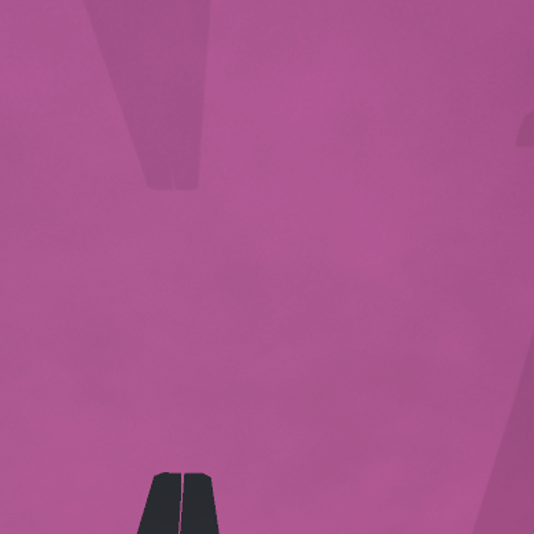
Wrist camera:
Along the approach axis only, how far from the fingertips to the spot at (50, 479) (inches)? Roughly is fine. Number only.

2

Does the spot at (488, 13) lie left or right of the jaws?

right

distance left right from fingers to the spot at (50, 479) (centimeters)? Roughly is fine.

left: 5

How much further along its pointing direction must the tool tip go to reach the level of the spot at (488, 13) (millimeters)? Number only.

57

